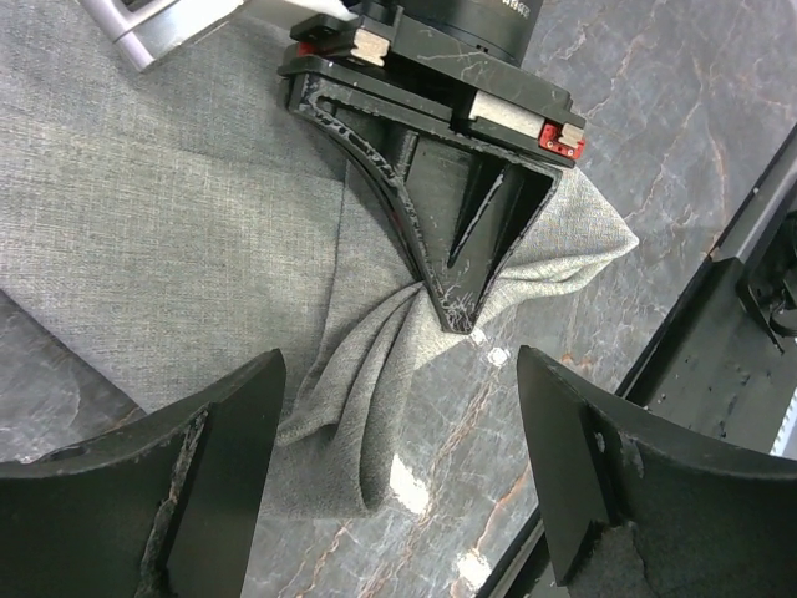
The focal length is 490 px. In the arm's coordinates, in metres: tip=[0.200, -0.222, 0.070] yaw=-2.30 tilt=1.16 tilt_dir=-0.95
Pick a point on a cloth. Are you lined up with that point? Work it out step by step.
Cloth: at (187, 233)
Spot straight below the gripper: (346, 373)
Error right in the picture: about -0.061 m
Error up in the picture: about 0.052 m
Picture right, in the arm's axes = (cos(yaw), sin(yaw)) = (cos(-2.30), sin(-2.30)) = (-0.666, -0.746)
Picture up, in the arm's axes = (-sin(yaw), cos(yaw)) = (0.746, -0.666)
Move = error right * picture right + error up * picture up = -0.061 * (-0.666, -0.746) + 0.052 * (0.746, -0.666) = (0.079, 0.011) m
Target = tip + move = (0.200, -0.222) + (0.079, 0.011) = (0.279, -0.211) m
Distance to move = sqrt(0.079^2 + 0.011^2) = 0.080 m
Lined up (within 0.02 m)? 0.080 >= 0.02, so no
